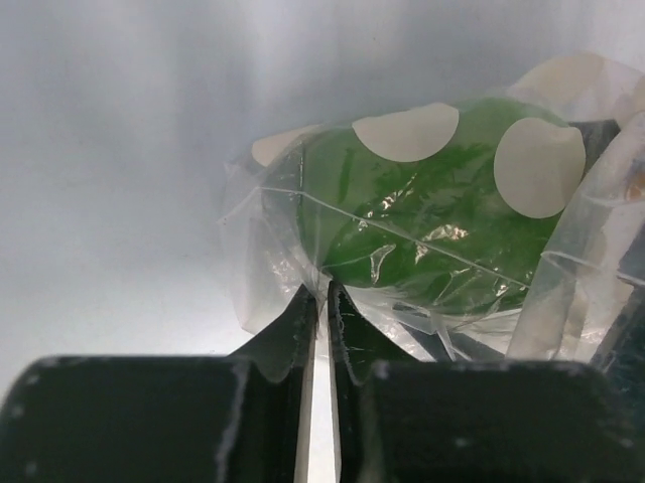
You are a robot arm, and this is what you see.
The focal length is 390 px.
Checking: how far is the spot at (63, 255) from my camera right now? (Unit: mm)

132 millimetres.

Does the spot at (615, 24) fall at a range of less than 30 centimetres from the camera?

Yep.

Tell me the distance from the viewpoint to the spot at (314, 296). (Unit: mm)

132 millimetres.

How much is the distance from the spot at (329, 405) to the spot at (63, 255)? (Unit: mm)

144 millimetres.

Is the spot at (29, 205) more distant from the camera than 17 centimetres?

Nope.

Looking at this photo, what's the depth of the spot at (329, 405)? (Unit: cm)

20.9 centimetres.

